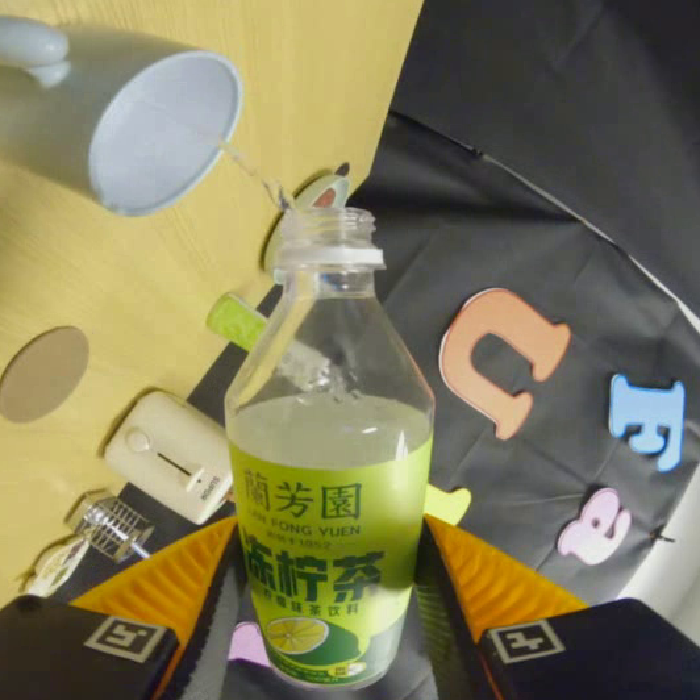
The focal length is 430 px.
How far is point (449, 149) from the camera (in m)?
0.858
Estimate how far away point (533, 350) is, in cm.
87.8
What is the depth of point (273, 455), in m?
0.109
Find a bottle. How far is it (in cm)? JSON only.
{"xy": [326, 399], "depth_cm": 11.0}
